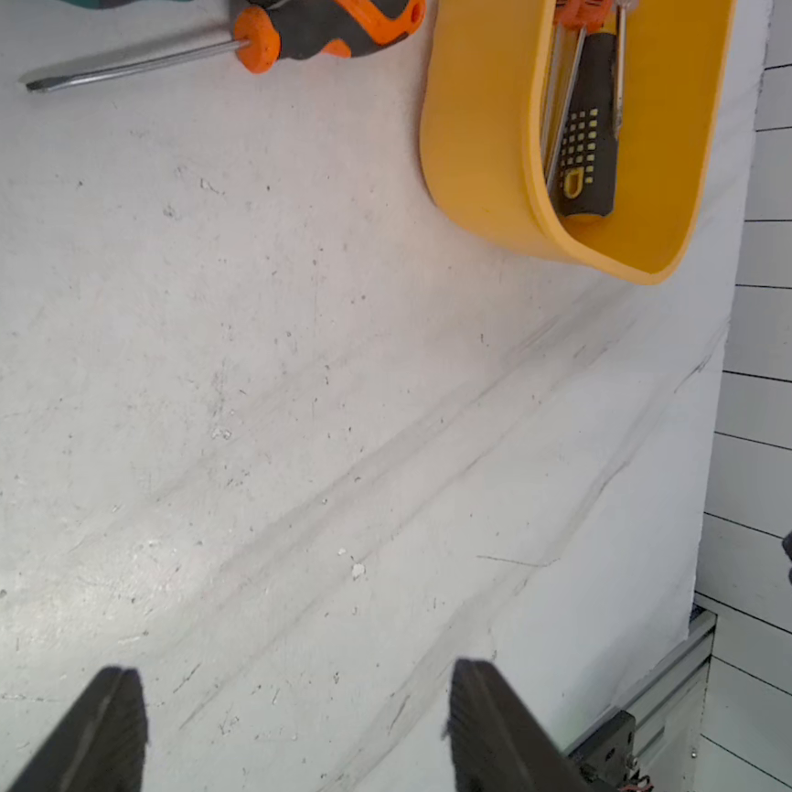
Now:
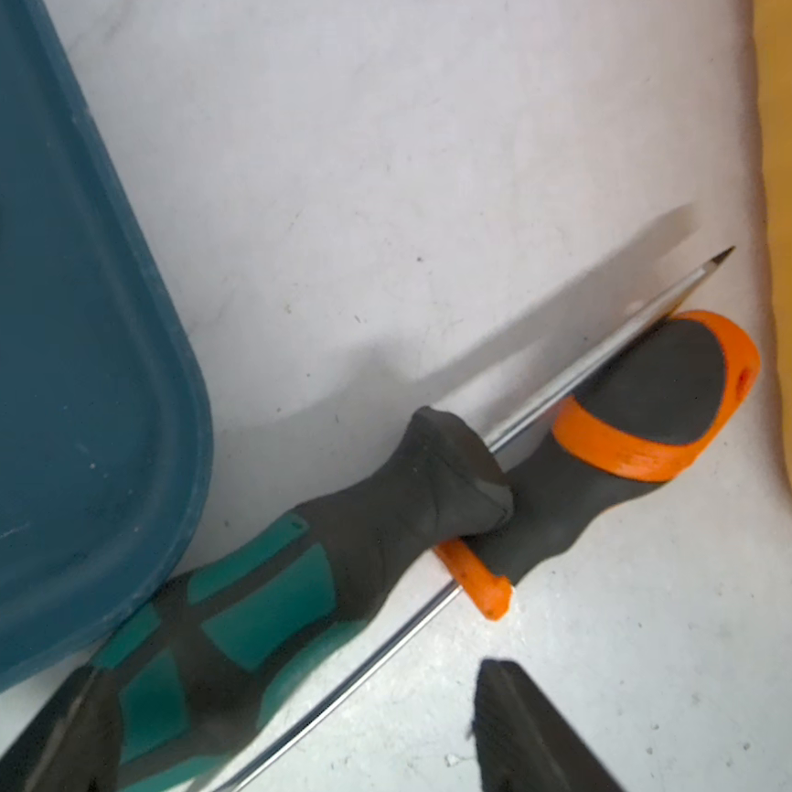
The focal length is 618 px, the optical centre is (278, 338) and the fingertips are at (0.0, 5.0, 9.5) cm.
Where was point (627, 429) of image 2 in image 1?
out of view
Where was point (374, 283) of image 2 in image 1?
out of view
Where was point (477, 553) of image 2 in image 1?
[268, 15]
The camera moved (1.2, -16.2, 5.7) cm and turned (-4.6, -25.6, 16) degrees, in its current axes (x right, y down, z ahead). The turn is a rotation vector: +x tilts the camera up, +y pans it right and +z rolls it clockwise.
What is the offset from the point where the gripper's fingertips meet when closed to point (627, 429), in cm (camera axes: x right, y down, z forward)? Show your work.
Same point in image 1: out of view, so can't triangulate
Depth ≈ 12.2 cm
Right of the camera = (x − centre x) × depth / focal length = (627 − 278) × 12.2 / 618 = 6.9 cm
Down from the camera = (y − centre y) × depth / focal length = (429 − 338) × 12.2 / 618 = 1.8 cm
From the fingertips = (right, down, depth) − fingertips = (6.9, 1.8, 12.2) − (0.0, 5.0, 9.5) = (6.9, -3.2, 2.7) cm
Between the fingers? no
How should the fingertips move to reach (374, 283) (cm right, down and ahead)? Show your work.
Same point in image 1: out of view, so can't triangulate
Depth ≈ 13.0 cm
Right of the camera = (x − centre x) × depth / focal length = (374 − 278) × 13.0 / 618 = 2.0 cm
Down from the camera = (y − centre y) × depth / focal length = (283 − 338) × 13.0 / 618 = -1.2 cm
From the fingertips = (right, down, depth) − fingertips = (2.0, -1.2, 13.0) − (0.0, 5.0, 9.5) = (2.0, -6.2, 3.5) cm
Between the fingers? no
